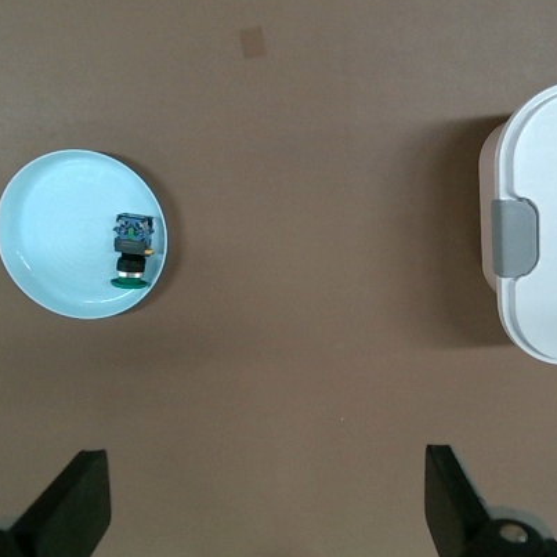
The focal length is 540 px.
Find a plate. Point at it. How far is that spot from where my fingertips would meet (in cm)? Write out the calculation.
Where the fingertips would meet: at (270, 457), depth ~ 16.4 cm
Plate: at (38, 249), depth ~ 59.2 cm
Forward = object depth - fingertip depth = 59.2 - 16.4 = 42.8 cm
Right of the fingertips ~ -28.5 cm
Down from the fingertips ~ -6.8 cm
Total distance = sqrt(forward**2 + right**2 + down**2) = sqrt(42.8**2 + (-28.5)**2 + (-6.8)**2) = 51.9 cm
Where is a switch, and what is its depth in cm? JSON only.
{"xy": [136, 249], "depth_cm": 56.4}
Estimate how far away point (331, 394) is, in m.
0.629
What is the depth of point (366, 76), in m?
0.557
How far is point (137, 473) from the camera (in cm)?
65.1
